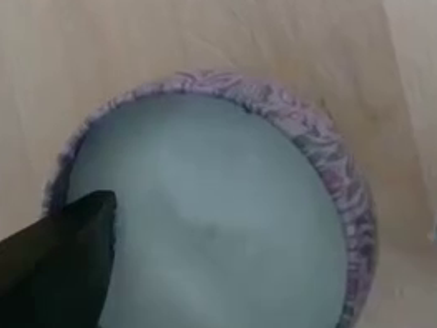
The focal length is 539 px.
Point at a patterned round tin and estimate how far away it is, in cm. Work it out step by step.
Location: (213, 240)
Edge pixels: (112, 278), (367, 191)
Size in pixels = √((367 - 112)² + (278 - 191)²) = 269 px
Physical size ≈ 4.9 cm
Depth = focal length × physical size / size in pixels = 539 × 4.9 / 269 = 9.8 cm
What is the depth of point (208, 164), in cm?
9.4
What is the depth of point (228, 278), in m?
0.094
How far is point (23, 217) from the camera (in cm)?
13.6
